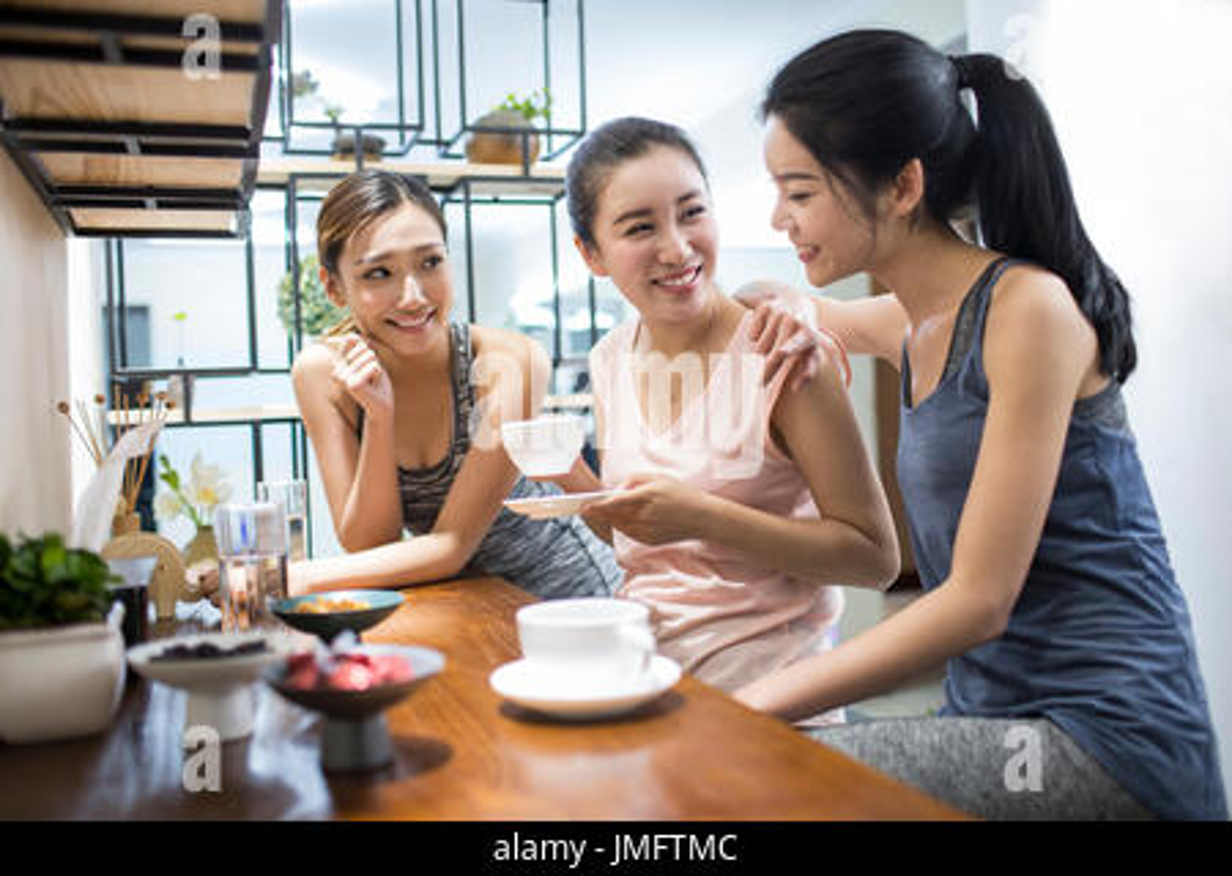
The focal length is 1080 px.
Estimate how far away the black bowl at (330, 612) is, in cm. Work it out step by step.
Edges: (271, 611), (404, 600)
Real span ≈ 15.1 cm
Span in pixels = √((404 - 271)² + (611 - 600)²) = 133 px
Distance from the camera = focal length × real span / span in pixels = 1080 × 15.1 / 133 = 122.6 cm
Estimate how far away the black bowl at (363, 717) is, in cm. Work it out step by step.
Edges: (267, 672), (442, 670)
Real span ≈ 13.9 cm
Span in pixels = √((442 - 267)² + (672 - 670)²) = 175 px
Distance from the camera = focal length × real span / span in pixels = 1080 × 13.9 / 175 = 85.8 cm
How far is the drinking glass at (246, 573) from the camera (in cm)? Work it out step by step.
Edges: (248, 503), (254, 627)
Real span ≈ 16.2 cm
Span in pixels = √((254 - 248)² + (627 - 503)²) = 124 px
Distance from the camera = focal length × real span / span in pixels = 1080 × 16.2 / 124 = 141.1 cm
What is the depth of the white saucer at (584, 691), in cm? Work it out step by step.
Edges: (488, 682), (681, 679)
Real span ≈ 16.7 cm
Span in pixels = √((681 - 488)² + (682 - 679)²) = 193 px
Distance from the camera = focal length × real span / span in pixels = 1080 × 16.7 / 193 = 93.5 cm
